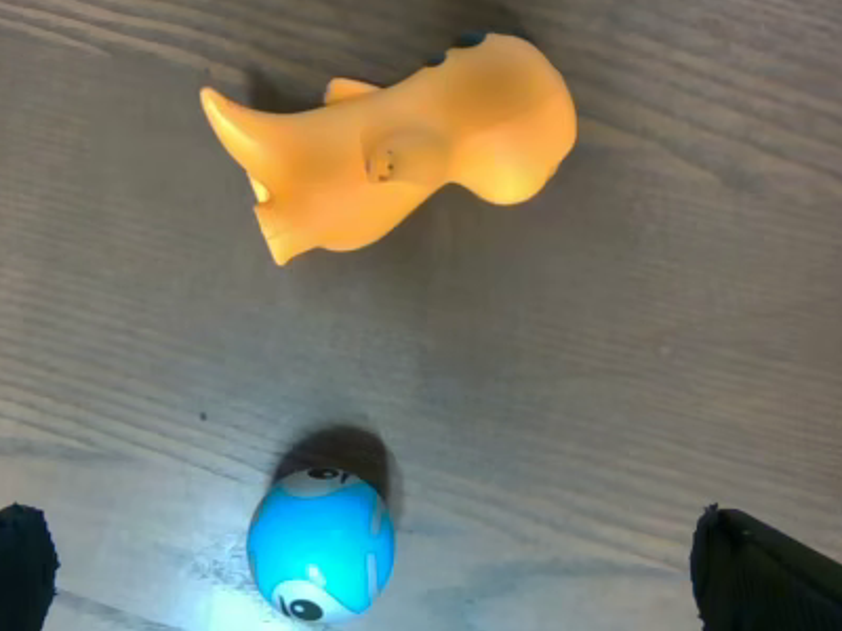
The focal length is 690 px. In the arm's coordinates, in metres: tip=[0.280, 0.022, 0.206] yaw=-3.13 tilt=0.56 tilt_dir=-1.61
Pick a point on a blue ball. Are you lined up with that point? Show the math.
Blue ball: pixel (321, 533)
Where the gripper would land: (346, 425)
Offset right in the picture: about -0.009 m
Offset up in the picture: about -0.035 m
Picture right, in the arm's axes = (cos(yaw), sin(yaw)) = (cos(-3.13), sin(-3.13)) = (-1.000, -0.012)
Picture up, in the arm's axes = (-sin(yaw), cos(yaw)) = (0.012, -1.000)
Move = offset right * picture right + offset up * picture up = -0.009 * (-1.000, -0.012) + (-0.035) * (0.012, -1.000) = (0.009, 0.035) m
Goal = tip + move = (0.280, 0.022) + (0.009, 0.035) = (0.289, 0.057) m
Distance to move = sqrt(0.009^2 + 0.035^2) = 0.036 m
Lined up (within 0.02 m)? 0.036 >= 0.02, so no
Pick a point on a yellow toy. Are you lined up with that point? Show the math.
Yellow toy: pixel (470, 125)
Where the gripper would land: (346, 425)
Offset right in the picture: about 0.045 m
Offset up in the picture: about 0.118 m
Picture right, in the arm's axes = (cos(yaw), sin(yaw)) = (cos(-3.13), sin(-3.13)) = (-1.000, -0.012)
Picture up, in the arm's axes = (-sin(yaw), cos(yaw)) = (0.012, -1.000)
Move = offset right * picture right + offset up * picture up = 0.045 * (-1.000, -0.012) + 0.118 * (0.012, -1.000) = (-0.044, -0.119) m
Goal = tip + move = (0.280, 0.022) + (-0.044, -0.119) = (0.236, -0.097) m
Distance to move = sqrt((-0.044)^2 + (-0.119)^2) = 0.127 m
Lined up (within 0.02 m)? 0.127 >= 0.02, so no
